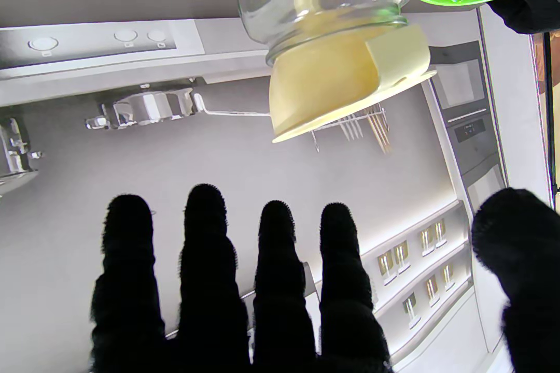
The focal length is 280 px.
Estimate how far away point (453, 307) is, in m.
0.74
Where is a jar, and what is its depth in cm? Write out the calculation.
Pixel: (349, 56)
Edge pixels: (272, 67), (419, 29)
Span in pixels = sqrt((419 - 272)**2 + (67 - 29)**2) = 152 px
Physical span ~ 8.4 cm
Depth = focal length * physical span / span in pixels = 280 * 8.4 / 152 = 15.5 cm
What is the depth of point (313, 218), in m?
0.50
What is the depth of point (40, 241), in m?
0.34
